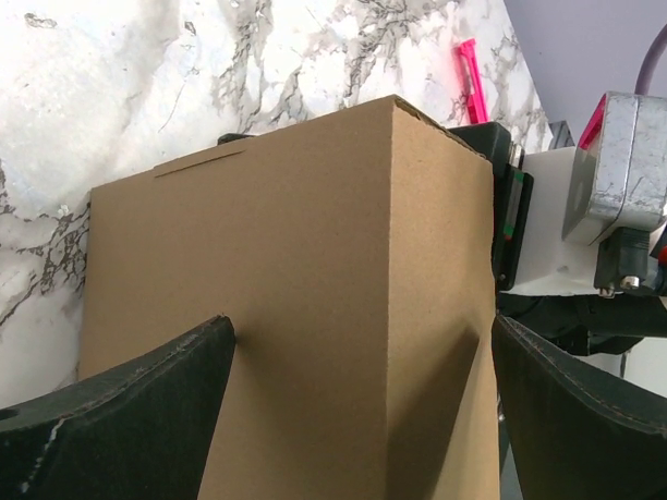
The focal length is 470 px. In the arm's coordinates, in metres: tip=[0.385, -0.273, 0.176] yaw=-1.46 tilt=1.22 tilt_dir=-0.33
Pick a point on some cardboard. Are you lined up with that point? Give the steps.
Cardboard: at (306, 231)
Going straight down, the gripper lands at: (360, 326)
Gap right in the image: about -0.023 m
Gap up in the image: about 0.027 m
Image right, in the arm's axes = (cos(yaw), sin(yaw)) = (cos(-1.46), sin(-1.46)) = (0.111, -0.994)
Image up, in the arm's axes = (-sin(yaw), cos(yaw)) = (0.994, 0.111)
Move = gap right * image right + gap up * image up = -0.023 * (0.111, -0.994) + 0.027 * (0.994, 0.111) = (0.024, 0.026) m
Target = tip + move = (0.385, -0.273) + (0.024, 0.026) = (0.409, -0.247) m
Length of the move = sqrt(0.024^2 + 0.026^2) = 0.035 m
Lined up (within 0.02 m)? 0.035 >= 0.02, so no
